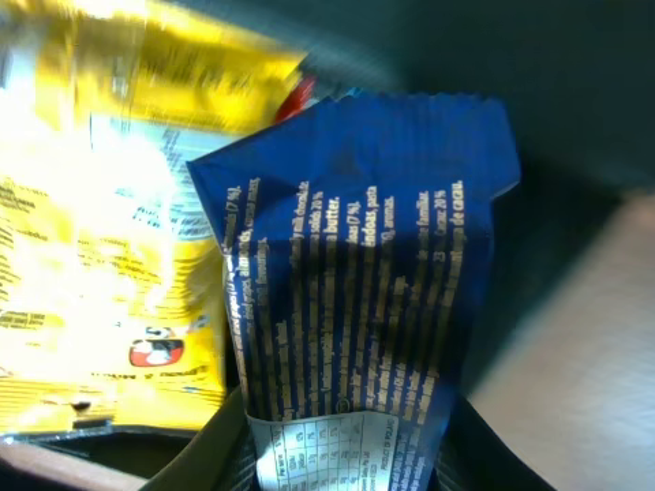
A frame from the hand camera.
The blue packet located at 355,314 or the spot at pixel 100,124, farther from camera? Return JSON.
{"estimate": "spot at pixel 100,124"}

